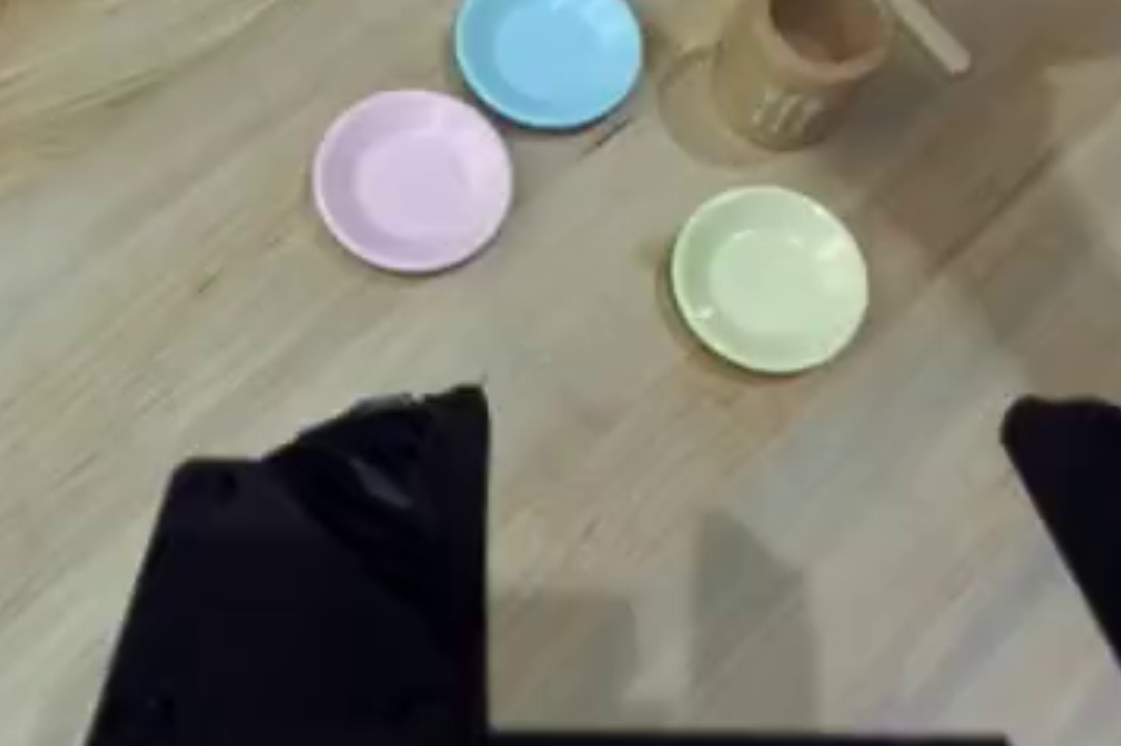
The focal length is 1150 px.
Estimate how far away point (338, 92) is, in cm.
47.7
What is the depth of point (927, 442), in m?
0.456
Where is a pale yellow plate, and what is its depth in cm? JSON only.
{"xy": [773, 278], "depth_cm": 46.6}
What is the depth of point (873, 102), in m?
0.501
